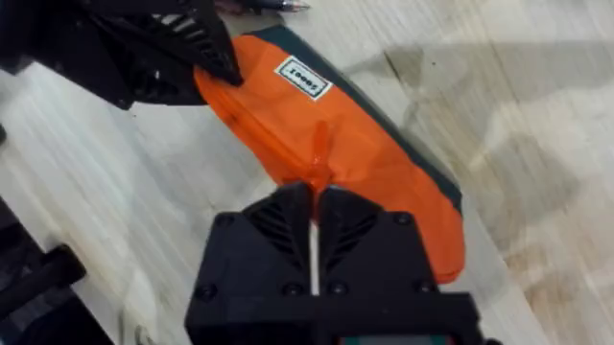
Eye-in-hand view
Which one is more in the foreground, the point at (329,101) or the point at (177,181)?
The point at (329,101).

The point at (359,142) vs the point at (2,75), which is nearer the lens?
The point at (359,142) is closest.

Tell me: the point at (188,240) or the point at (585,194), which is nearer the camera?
The point at (585,194) is in front.

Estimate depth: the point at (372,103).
Estimated at 28.0 centimetres.

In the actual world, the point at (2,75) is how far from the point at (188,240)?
I'd say 25.1 centimetres.

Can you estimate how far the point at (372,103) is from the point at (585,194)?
Roughly 17.3 centimetres.

